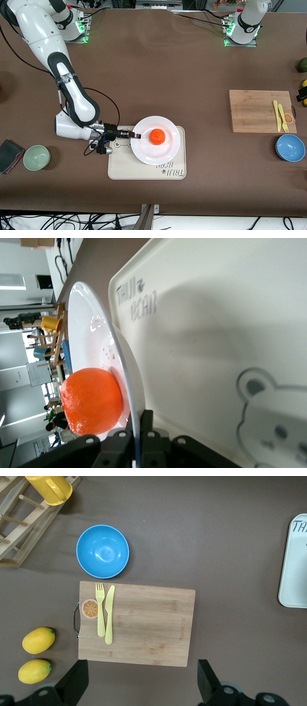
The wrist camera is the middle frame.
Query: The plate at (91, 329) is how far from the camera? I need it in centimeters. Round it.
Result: 23
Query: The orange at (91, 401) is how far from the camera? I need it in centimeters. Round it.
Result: 17
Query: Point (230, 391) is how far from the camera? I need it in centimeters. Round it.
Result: 17
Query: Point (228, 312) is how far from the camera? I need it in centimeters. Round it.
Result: 16
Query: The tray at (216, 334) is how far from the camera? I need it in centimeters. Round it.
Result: 17
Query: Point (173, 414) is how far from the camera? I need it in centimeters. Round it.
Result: 27
